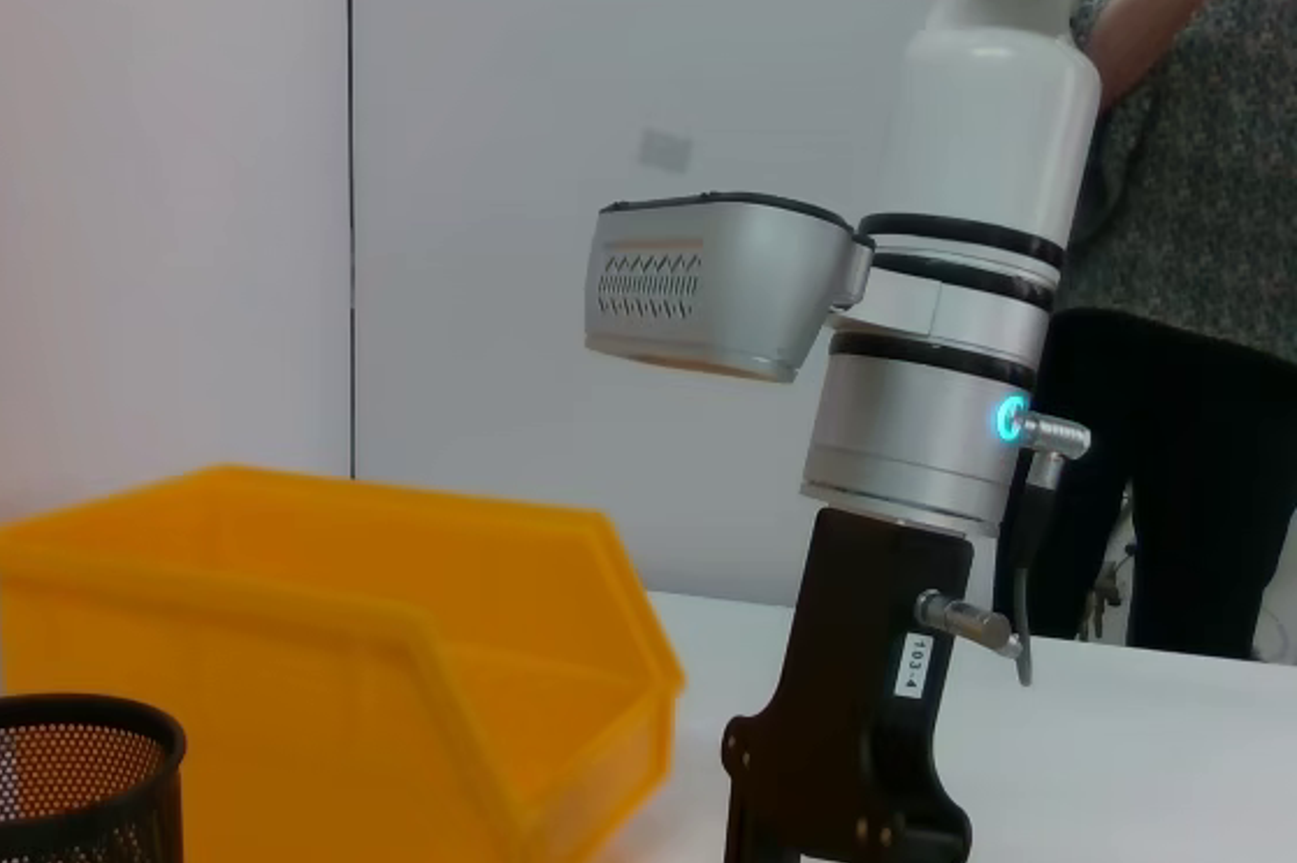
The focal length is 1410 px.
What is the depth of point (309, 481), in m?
0.580
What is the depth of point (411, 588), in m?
0.565
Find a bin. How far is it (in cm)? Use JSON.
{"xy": [423, 687], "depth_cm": 42.0}
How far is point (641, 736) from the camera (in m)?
0.501
